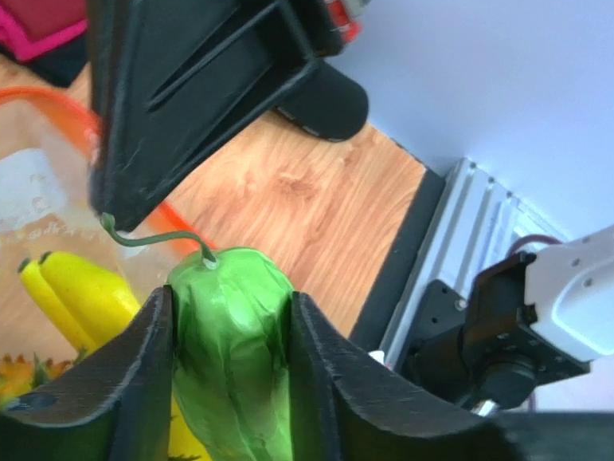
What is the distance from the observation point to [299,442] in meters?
0.121

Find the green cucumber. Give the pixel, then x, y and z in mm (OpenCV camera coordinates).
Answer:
(238,357), at (-17, 32, 128)

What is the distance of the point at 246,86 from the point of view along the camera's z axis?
0.166 m

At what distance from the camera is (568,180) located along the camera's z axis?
0.656 meters

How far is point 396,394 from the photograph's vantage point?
0.269 ft

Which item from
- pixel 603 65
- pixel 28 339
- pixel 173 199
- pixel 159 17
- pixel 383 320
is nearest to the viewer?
pixel 159 17

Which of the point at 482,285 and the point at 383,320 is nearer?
the point at 482,285

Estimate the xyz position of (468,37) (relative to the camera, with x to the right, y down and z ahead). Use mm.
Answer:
(171, -206, 586)

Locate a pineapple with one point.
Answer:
[6, 376]

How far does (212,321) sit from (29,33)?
0.386 metres

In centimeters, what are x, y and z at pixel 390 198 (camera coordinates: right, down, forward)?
(8.8, -3.4, 57.7)

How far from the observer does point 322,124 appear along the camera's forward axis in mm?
560

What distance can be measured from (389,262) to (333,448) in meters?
0.458

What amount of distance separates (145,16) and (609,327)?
0.315m

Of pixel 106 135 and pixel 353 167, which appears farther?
pixel 353 167

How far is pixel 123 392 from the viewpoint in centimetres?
7.5

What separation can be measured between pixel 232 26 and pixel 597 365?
1.996 feet

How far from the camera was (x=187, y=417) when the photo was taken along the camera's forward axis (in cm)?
14.9

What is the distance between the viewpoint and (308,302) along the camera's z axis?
0.136 m
